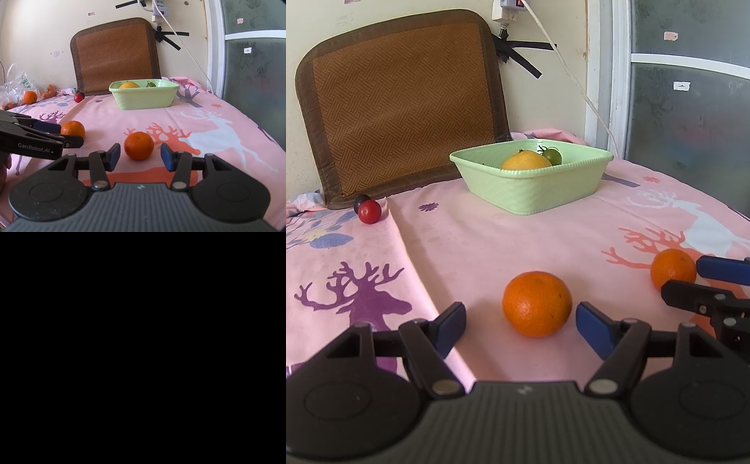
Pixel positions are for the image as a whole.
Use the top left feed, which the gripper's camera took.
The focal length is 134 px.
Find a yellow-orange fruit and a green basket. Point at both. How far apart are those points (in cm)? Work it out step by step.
Yellow-orange fruit: at (129, 85), depth ≈ 30.3 cm
Green basket: at (145, 99), depth ≈ 30.1 cm
Gap in the image plane ≈ 5.0 cm
Depth gap = 30.3 - 30.1 = 0.2 cm
Total distance = sqrt(gap in the image plane^2 + depth gap^2) = sqrt(5.0^2 + 0.2^2) = 5.0 cm
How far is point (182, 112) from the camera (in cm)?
28.8
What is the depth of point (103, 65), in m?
0.55
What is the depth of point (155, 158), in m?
0.16
